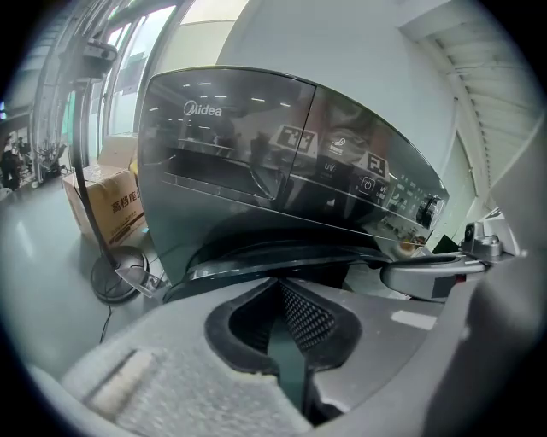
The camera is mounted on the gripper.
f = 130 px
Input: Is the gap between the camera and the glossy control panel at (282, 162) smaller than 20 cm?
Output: yes
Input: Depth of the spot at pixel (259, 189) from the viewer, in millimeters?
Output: 135 mm
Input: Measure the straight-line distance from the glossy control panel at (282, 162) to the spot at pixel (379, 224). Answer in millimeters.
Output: 160 mm
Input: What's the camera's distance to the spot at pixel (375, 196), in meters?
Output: 0.134 m
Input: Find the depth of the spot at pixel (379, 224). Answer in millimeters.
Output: 155 mm
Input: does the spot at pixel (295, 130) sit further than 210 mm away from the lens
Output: no
